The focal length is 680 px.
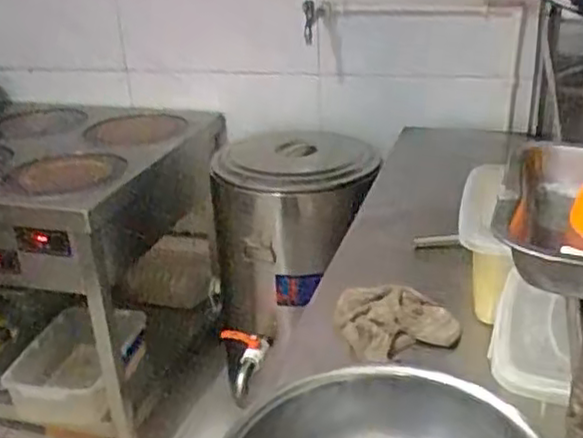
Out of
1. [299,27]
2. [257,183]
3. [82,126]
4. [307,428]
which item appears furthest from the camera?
[82,126]

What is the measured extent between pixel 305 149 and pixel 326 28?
32.2 centimetres

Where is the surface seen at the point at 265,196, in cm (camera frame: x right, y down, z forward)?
(-6.2, -5.3, 162.2)

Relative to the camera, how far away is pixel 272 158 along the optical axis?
1.738 metres

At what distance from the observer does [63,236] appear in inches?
61.62

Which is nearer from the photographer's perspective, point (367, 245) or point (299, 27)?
point (367, 245)

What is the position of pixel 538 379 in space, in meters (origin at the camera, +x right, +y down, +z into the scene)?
(0.239, 0.155, 0.646)

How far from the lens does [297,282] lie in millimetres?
1659

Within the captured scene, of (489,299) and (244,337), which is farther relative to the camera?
(244,337)

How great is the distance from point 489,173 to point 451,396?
42.0cm

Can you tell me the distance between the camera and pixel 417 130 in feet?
6.246

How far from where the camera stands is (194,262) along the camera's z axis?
7.783 ft

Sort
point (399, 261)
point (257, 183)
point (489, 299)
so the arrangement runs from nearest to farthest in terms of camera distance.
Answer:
point (489, 299)
point (399, 261)
point (257, 183)

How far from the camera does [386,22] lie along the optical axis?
1836 mm

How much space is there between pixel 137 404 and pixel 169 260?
0.622 metres

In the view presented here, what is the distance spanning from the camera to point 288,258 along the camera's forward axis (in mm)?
1718

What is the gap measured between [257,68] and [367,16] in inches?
15.28

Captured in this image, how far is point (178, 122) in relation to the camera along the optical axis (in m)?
2.163

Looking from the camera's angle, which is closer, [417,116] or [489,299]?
[489,299]

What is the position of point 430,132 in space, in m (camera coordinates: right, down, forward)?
(0.384, -0.239, 1.870)

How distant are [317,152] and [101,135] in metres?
0.636

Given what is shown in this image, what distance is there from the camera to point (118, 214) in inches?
75.41

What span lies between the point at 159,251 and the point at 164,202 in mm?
515
